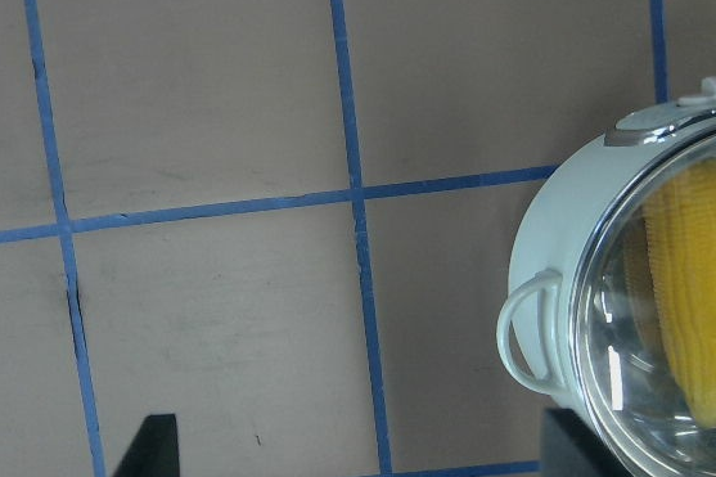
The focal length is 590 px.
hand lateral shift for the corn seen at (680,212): Right 22 cm.
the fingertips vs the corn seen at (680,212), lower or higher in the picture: Lower.
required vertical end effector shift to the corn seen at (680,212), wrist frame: Up 3 cm.
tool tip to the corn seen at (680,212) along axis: 21 cm.
